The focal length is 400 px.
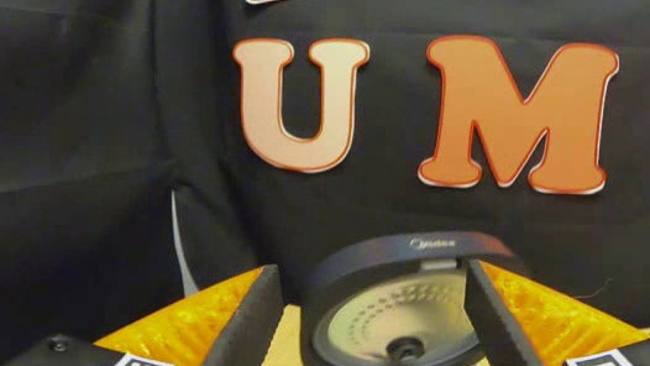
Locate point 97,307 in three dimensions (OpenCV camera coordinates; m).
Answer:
(-0.542, 0.368, 0.797)

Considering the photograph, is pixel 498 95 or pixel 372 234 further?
pixel 372 234

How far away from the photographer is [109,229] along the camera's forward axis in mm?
837

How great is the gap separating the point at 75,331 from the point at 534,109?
1.110 meters

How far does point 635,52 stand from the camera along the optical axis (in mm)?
523

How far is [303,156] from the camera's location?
850 mm

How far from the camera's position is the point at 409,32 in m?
0.681

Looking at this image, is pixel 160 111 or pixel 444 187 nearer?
pixel 444 187

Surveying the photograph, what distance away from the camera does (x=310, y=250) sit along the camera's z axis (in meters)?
0.943

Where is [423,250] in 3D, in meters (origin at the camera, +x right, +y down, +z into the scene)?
(0.076, 0.063, 0.304)

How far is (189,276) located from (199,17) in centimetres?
85.0

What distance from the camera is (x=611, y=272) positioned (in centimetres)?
64.3

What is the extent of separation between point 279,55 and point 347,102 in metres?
0.195

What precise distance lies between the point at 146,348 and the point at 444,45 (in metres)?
0.707

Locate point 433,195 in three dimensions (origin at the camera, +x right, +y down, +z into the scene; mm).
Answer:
(209, 34, 753)

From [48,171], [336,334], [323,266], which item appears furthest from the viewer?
[48,171]

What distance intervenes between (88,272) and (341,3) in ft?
2.896

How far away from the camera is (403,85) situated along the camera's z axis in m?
0.713

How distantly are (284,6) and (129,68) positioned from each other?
1.429 ft

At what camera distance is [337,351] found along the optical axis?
0.388m

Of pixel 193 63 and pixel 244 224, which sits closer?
pixel 193 63

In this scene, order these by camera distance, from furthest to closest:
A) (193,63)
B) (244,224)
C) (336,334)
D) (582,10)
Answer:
(244,224), (193,63), (582,10), (336,334)

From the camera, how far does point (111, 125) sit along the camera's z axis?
2.729ft
